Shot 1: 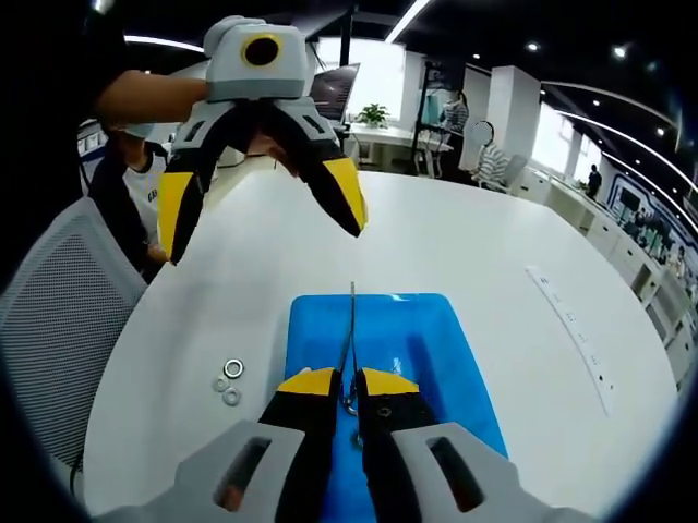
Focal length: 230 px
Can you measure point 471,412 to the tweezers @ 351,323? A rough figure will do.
About 11 centimetres apart.

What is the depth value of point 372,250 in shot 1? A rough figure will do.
Close to 32 centimetres.

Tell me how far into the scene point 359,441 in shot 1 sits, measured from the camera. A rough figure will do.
It's roughly 12 centimetres from the lens.

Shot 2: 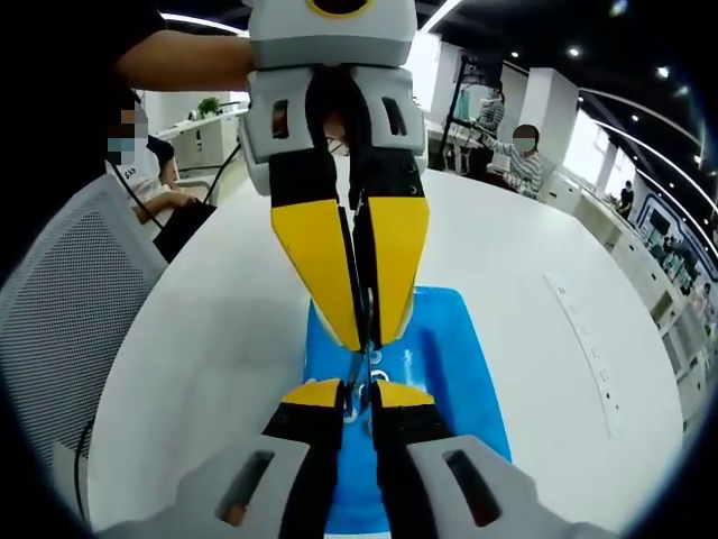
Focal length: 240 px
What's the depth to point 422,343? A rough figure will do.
Depth: 21 centimetres.

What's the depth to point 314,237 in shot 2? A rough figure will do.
7 centimetres or so.

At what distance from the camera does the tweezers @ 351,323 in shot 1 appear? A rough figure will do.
18 centimetres, roughly.

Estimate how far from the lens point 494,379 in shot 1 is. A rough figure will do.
Point 494,379 in shot 1 sits about 17 centimetres away.

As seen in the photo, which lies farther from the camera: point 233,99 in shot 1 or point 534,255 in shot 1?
The more distant is point 534,255 in shot 1.

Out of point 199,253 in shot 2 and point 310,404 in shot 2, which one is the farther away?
Point 199,253 in shot 2 is the farther one.

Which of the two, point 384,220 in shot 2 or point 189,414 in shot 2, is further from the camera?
Point 189,414 in shot 2 is further away.

